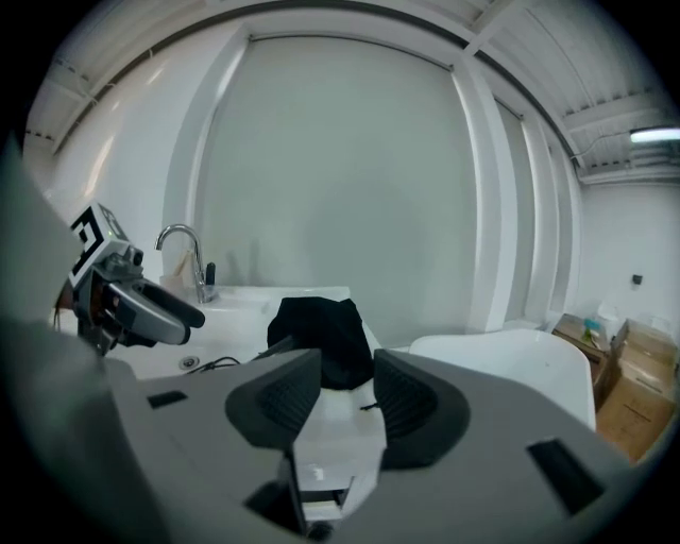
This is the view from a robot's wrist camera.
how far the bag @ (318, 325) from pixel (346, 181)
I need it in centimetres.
I get 62.2 cm.

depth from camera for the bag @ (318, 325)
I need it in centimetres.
27.7 cm or so.

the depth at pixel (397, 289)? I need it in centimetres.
That's 74.6 cm.

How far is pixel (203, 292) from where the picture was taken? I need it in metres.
Close to 0.434 m.

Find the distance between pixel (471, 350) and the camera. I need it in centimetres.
Looks like 65.8 cm.

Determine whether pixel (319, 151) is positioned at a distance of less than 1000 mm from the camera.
Yes.

